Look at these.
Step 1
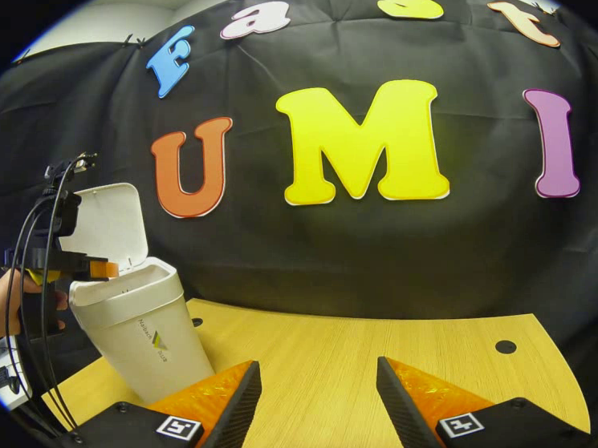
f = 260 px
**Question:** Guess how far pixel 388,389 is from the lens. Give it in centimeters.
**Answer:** 10.4 centimeters

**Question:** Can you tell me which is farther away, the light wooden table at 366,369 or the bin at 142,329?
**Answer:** the light wooden table

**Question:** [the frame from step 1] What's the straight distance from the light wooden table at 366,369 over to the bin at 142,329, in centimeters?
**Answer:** 43.9 centimeters

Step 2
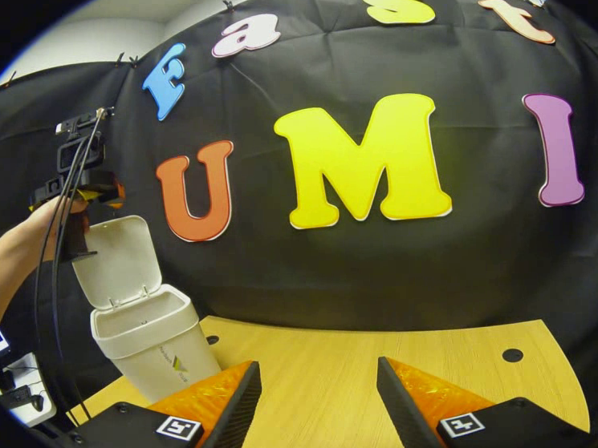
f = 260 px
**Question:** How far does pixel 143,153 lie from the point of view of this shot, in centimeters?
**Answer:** 76.1 centimeters

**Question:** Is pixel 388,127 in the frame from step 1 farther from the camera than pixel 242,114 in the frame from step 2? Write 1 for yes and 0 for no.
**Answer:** 0

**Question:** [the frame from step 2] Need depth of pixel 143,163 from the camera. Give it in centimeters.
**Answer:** 76.6 centimeters

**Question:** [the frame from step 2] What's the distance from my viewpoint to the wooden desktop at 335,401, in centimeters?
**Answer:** 40.1 centimeters

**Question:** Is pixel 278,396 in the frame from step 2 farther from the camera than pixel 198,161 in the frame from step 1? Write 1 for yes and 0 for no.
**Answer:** 0

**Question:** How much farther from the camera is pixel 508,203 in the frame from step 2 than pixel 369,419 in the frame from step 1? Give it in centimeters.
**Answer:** 9.9 centimeters

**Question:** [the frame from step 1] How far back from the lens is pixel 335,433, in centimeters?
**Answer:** 27.9 centimeters

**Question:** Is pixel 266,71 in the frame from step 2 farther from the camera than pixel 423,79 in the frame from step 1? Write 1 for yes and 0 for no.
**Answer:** 1

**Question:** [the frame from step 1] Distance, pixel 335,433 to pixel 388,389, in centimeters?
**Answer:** 33.2 centimeters

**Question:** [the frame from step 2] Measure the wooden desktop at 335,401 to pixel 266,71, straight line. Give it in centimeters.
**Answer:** 89.8 centimeters

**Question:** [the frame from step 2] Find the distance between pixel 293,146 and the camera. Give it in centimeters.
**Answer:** 56.5 centimeters

